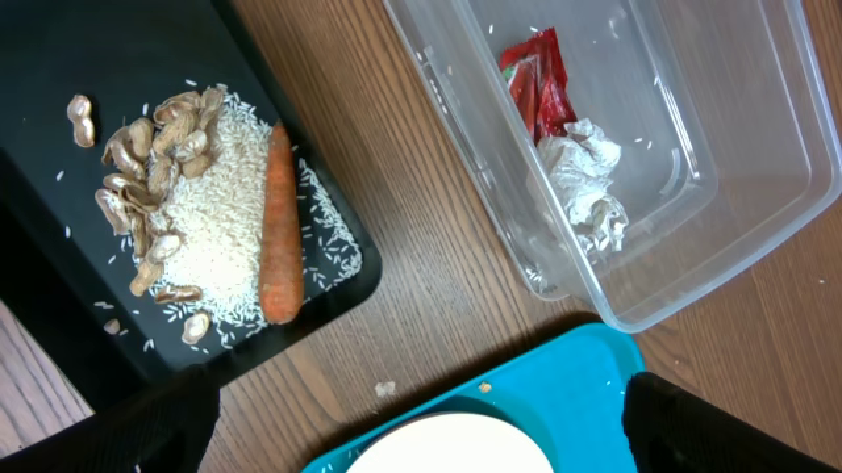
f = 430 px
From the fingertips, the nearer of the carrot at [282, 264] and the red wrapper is the carrot.
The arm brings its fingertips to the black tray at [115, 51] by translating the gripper 7.3 inches to the left, 2.4 inches up and 8.1 inches forward.
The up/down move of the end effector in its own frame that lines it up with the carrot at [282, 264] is 2.3 inches down.
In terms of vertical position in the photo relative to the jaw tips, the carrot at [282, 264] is further up.
